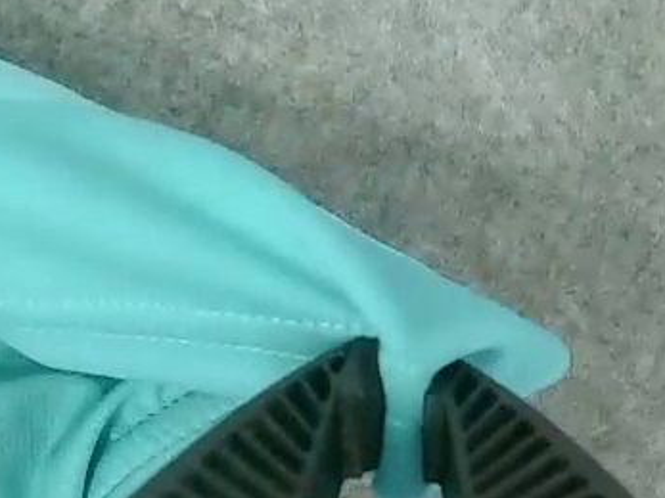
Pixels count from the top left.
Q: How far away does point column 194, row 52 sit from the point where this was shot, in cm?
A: 25.8 cm
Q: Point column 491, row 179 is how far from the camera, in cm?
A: 27.3 cm
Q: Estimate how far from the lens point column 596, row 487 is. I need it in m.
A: 0.096 m
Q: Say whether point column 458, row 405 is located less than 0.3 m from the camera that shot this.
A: yes
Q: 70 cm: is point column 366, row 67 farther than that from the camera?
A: no
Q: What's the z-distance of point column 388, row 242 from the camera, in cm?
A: 26.5 cm
